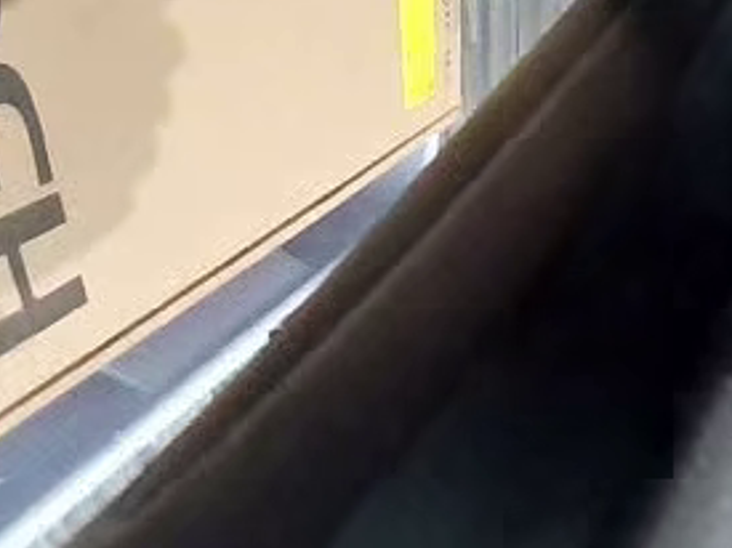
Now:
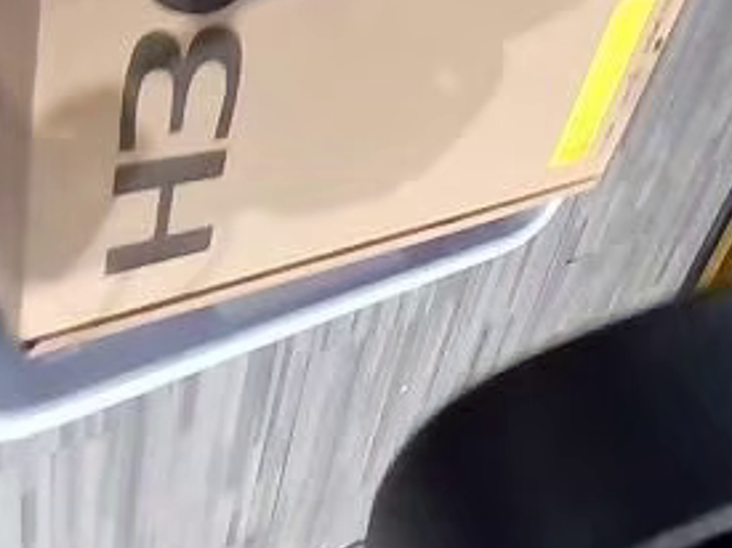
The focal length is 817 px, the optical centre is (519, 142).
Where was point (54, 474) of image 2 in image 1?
out of view
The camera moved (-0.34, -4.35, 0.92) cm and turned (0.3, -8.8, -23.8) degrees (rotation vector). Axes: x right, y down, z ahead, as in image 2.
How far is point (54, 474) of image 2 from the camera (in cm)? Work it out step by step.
Match in image 1: out of view, so can't triangulate
Depth by eye ≈ 118.2 cm
